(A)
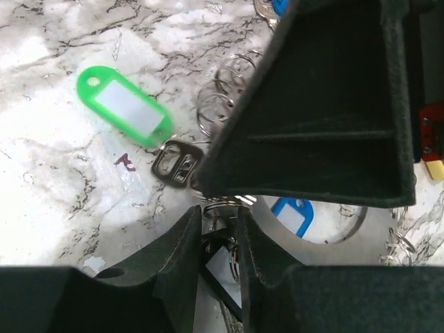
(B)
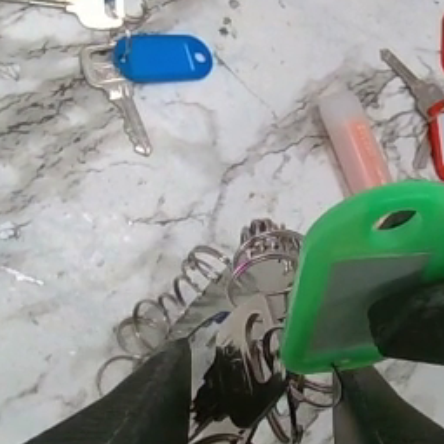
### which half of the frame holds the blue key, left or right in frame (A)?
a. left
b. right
b.

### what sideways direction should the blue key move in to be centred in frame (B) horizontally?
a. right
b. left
a.

